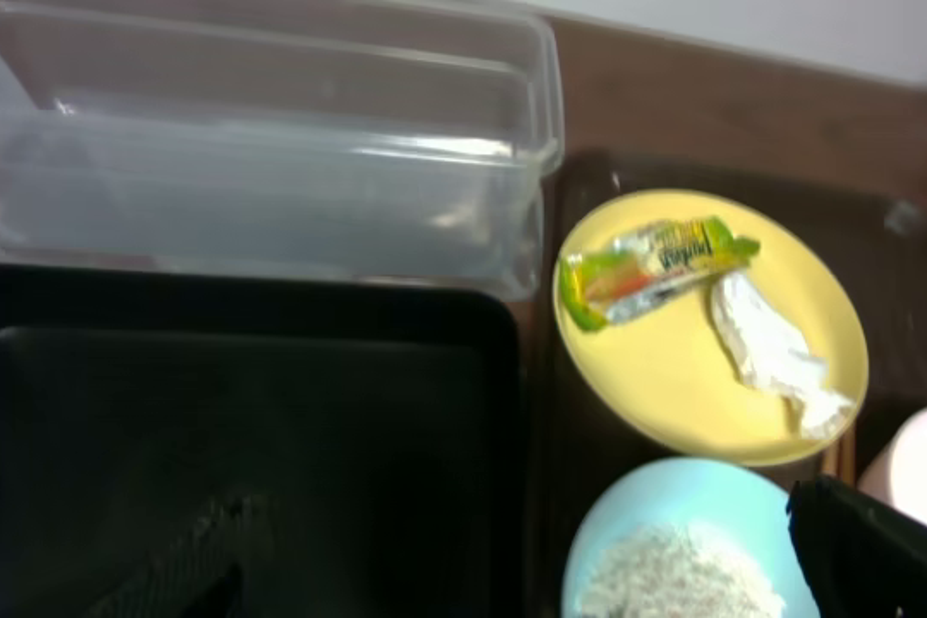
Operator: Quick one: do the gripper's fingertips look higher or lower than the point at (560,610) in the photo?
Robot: higher
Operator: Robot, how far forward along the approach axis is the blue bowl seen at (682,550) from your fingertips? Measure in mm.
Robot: 111
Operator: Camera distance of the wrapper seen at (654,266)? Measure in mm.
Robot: 337
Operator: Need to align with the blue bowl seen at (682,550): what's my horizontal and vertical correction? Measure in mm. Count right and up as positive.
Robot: +70, -140
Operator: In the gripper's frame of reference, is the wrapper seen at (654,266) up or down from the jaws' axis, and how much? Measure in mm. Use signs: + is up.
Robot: -53
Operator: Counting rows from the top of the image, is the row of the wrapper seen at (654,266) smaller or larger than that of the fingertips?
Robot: smaller
